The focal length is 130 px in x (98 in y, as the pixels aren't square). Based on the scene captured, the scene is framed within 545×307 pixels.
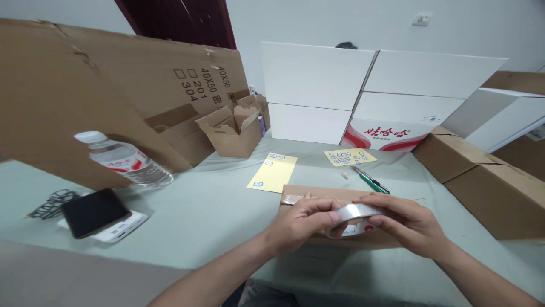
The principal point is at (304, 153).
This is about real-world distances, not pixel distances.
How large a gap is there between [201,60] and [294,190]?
1.955 ft

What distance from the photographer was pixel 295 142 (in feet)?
2.244

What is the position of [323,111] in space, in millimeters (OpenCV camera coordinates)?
(156, -443, 1078)

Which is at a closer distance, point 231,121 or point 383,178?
point 383,178

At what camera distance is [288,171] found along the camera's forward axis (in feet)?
1.628

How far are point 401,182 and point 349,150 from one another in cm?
25.5

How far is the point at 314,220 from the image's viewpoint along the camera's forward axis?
13.5cm

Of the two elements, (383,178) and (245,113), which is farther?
(245,113)

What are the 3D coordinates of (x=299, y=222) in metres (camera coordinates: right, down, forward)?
(-0.005, 0.092, 0.136)

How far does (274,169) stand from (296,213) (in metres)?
0.351

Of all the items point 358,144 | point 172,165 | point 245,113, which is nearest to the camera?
point 172,165

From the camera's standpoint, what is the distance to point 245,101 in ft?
2.089

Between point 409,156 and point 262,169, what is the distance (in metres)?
0.667

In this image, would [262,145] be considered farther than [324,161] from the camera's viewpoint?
Yes

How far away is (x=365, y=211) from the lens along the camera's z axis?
0.158 metres

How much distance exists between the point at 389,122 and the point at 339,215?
0.570 m

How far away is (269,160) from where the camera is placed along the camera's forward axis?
0.530m

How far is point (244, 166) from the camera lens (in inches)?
19.61

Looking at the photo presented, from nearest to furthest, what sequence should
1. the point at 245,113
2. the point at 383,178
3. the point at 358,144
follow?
the point at 383,178
the point at 245,113
the point at 358,144

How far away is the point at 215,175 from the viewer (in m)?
0.457

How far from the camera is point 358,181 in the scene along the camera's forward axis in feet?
1.572

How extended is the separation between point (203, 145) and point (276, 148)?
0.907 ft

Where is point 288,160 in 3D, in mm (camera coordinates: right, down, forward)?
(-63, 33, 543)
